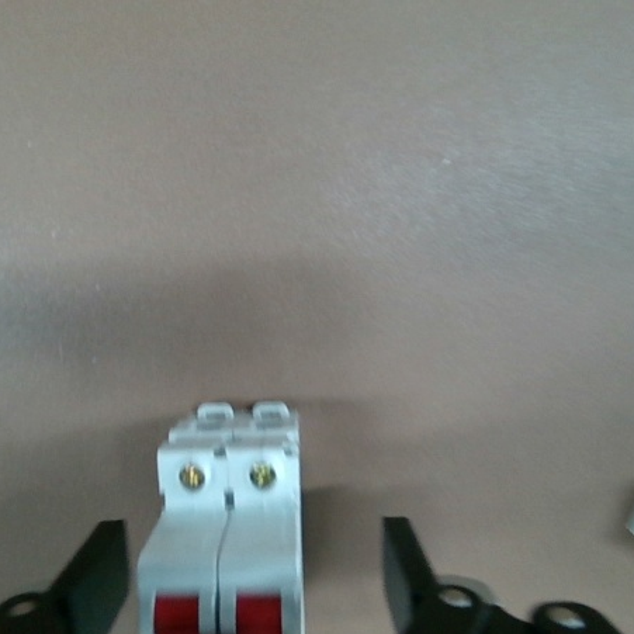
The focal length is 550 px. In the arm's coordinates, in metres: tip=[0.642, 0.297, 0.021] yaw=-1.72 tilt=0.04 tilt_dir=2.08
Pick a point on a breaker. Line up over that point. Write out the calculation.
Breaker: at (220, 565)
Going straight down, the gripper lands at: (254, 537)
Error right in the image ≈ -0.003 m
Error up in the image ≈ 0.018 m, after correcting for the viewing angle (in raw pixels, the point is below the landing spot)
Image right, in the arm's axes = (cos(yaw), sin(yaw)) = (cos(-1.72), sin(-1.72)) = (-0.149, -0.989)
Image up, in the arm's axes = (-sin(yaw), cos(yaw)) = (0.989, -0.149)
Move = error right * image right + error up * image up = -0.003 * (-0.149, -0.989) + 0.018 * (0.989, -0.149) = (0.018, 0.000) m
Goal = tip + move = (0.642, 0.297) + (0.018, 0.000) = (0.660, 0.297) m
Distance to move = sqrt(0.018^2 + 0.000^2) = 0.018 m
Already lined up (within 0.02 m)? 0.018 < 0.02, so yes
